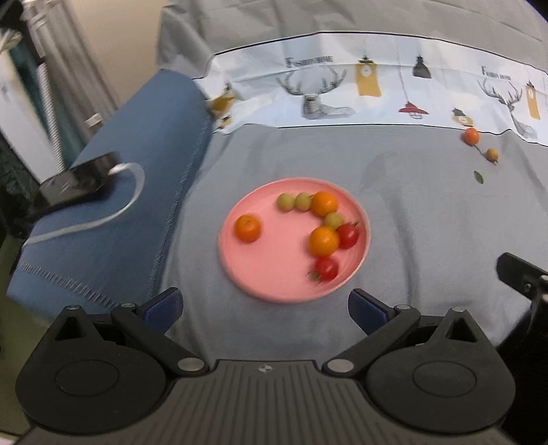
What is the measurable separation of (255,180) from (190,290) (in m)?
0.219

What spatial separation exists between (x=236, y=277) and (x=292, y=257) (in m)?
0.079

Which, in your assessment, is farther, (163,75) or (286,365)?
(163,75)

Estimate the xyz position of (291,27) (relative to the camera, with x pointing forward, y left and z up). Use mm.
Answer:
(487, -60, 503)

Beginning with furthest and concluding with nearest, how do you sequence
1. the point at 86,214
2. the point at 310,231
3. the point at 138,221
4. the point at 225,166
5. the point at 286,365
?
the point at 225,166, the point at 310,231, the point at 138,221, the point at 86,214, the point at 286,365

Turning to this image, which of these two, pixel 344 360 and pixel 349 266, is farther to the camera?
pixel 349 266

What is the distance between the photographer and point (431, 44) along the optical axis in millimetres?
449

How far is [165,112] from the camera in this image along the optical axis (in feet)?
1.378

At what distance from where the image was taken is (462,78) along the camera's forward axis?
46.7cm

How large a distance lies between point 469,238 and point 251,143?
43.8 cm

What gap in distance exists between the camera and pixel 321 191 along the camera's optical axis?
0.366 metres

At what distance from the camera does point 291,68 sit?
0.571 m

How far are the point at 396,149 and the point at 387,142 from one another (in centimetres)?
2.6

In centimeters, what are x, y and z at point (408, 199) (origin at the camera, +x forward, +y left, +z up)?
(35.8, -22.2, 4.7)

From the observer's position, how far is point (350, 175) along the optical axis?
1.364ft

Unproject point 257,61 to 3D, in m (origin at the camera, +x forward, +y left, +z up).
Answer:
(0.557, 0.025, 0.431)

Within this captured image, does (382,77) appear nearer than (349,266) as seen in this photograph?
No

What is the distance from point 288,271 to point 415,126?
1.427 ft

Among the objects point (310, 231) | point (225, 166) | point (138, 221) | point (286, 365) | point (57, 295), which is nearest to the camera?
point (286, 365)

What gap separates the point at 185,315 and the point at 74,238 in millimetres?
164

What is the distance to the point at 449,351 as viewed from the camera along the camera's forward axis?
0.183 feet

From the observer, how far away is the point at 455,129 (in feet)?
1.436

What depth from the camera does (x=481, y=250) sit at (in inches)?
10.84
